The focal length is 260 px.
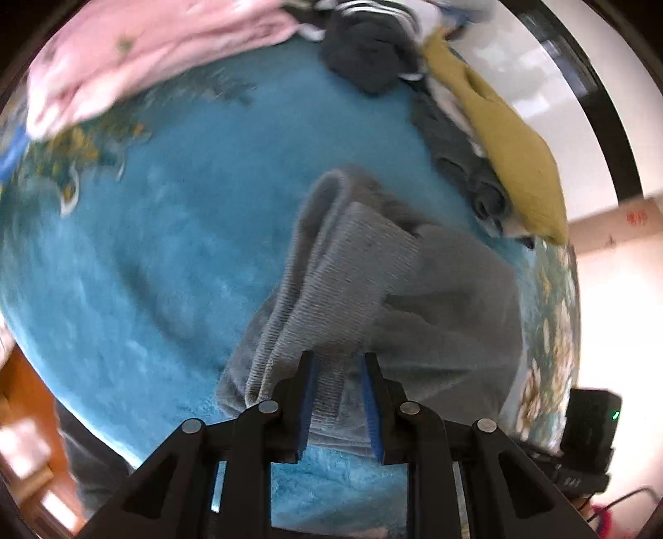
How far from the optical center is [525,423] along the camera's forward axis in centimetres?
34.3

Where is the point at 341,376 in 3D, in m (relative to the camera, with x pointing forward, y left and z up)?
(0.119, -0.003, -0.043)

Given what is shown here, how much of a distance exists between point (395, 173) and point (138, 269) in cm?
23.8

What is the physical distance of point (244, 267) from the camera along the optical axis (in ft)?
0.455

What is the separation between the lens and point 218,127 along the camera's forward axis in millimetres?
143

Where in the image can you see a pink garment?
(157,54)

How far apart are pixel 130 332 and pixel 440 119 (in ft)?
1.370

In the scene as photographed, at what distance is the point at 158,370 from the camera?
100 millimetres

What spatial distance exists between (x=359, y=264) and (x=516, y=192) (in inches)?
11.10

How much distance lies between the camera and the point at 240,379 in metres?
0.119

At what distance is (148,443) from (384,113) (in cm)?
38.5

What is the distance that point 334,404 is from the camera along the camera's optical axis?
0.114m

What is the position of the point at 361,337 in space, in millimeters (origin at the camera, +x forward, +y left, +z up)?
(128, -13, -25)

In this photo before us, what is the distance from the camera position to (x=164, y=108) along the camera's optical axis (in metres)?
0.120

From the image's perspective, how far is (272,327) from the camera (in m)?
0.122

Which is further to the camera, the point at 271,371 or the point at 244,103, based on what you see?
the point at 244,103

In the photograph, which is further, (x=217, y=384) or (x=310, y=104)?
(x=310, y=104)

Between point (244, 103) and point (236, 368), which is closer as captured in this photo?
point (236, 368)
